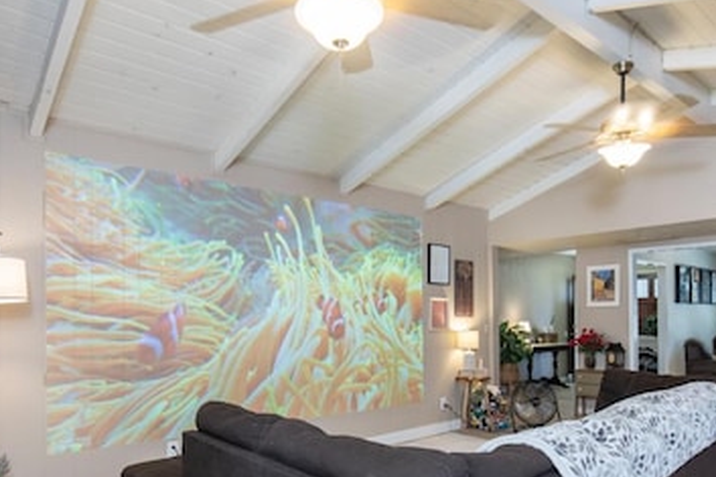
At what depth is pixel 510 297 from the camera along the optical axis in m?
9.14

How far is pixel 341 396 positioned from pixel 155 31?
3308 mm

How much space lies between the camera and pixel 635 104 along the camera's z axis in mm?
4804

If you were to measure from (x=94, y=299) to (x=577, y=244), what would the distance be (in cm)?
541

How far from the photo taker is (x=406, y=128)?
4.61 m

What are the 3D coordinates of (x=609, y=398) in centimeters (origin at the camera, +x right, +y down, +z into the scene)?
(176, 113, 367)

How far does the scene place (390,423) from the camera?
5.42 metres

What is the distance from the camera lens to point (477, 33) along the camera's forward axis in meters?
3.75

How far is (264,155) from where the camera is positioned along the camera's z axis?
15.3ft

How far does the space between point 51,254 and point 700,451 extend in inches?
153

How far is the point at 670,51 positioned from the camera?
4105mm

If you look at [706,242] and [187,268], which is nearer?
[187,268]

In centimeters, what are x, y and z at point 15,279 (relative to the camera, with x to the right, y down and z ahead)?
(-189, 24, 307)

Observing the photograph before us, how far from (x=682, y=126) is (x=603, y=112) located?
1.31 meters

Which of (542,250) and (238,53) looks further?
(542,250)

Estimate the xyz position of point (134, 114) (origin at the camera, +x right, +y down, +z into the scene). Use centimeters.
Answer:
(-150, -80, 389)

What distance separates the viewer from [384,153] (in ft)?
15.8

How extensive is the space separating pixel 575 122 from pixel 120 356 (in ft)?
13.7

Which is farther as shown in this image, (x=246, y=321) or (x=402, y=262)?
(x=402, y=262)

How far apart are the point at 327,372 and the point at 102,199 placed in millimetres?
2338

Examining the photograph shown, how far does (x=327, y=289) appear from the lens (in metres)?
5.01

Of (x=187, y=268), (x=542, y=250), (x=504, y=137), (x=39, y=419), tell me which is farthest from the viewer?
(x=542, y=250)

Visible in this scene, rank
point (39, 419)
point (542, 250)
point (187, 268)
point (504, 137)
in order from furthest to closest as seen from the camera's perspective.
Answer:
point (542, 250)
point (504, 137)
point (187, 268)
point (39, 419)
